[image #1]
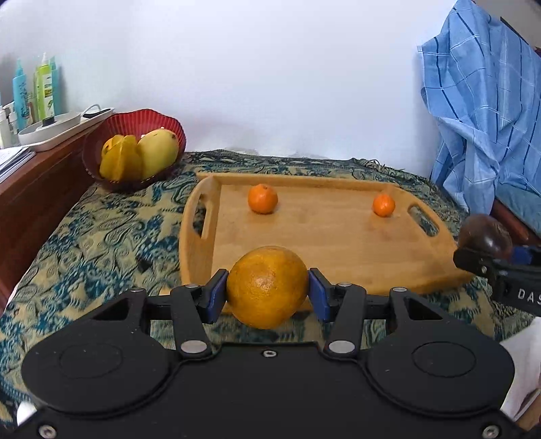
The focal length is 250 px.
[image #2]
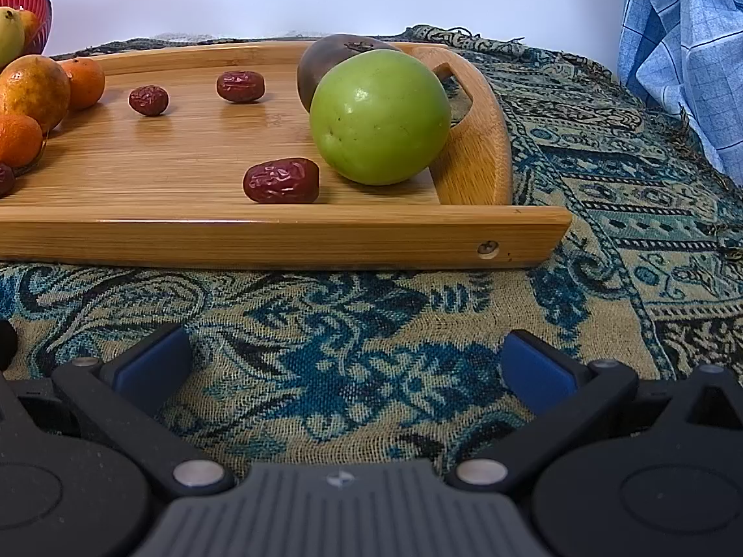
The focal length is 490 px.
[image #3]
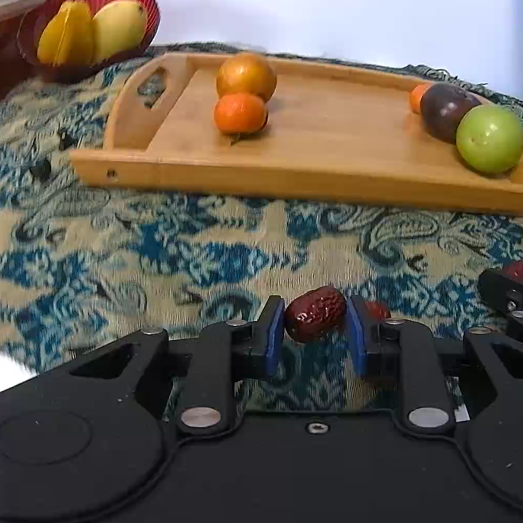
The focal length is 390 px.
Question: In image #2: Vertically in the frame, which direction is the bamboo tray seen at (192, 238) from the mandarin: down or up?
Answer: Down

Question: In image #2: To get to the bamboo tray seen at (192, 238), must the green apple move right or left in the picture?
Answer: Left

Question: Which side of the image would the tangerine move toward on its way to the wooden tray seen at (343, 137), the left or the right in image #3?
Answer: Right

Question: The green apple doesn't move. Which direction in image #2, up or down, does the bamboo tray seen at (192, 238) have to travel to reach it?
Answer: Up

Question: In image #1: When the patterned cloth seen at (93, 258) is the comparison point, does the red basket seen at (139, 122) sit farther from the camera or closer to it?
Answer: Farther

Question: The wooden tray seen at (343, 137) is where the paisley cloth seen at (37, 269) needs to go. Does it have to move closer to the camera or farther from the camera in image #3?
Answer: Farther

